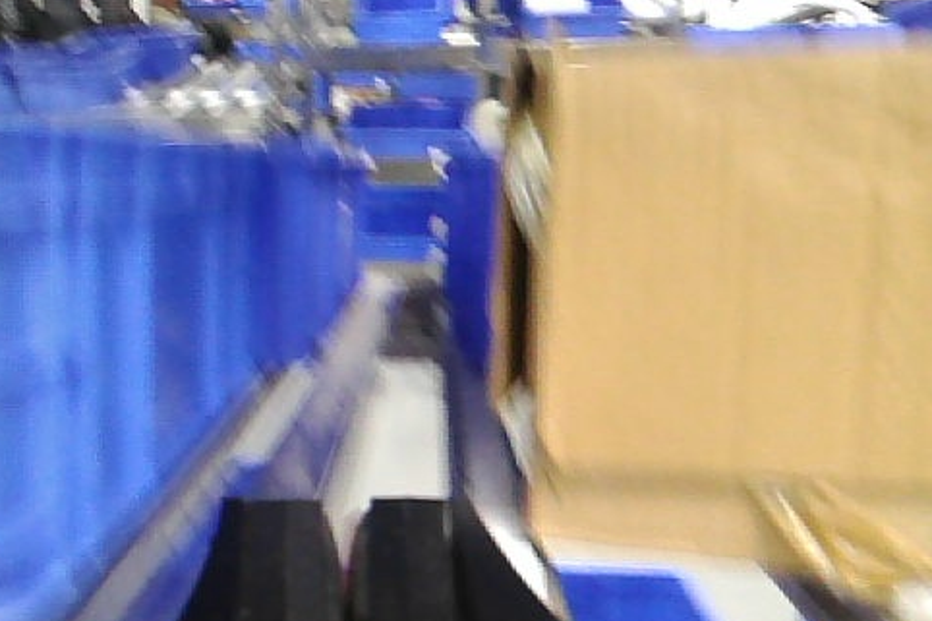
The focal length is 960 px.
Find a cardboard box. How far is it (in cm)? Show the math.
Pixel: (728, 306)
Endpoints: (727, 51), (727, 554)
Span in pixels = 554 - 51 = 503 px
Real span: about 18.0 cm
Depth = focal length * real span / span in pixels = 960 * 18.0 / 503 = 34.4 cm
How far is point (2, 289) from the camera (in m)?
0.278
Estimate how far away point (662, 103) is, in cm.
33.5
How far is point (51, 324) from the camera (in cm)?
30.2
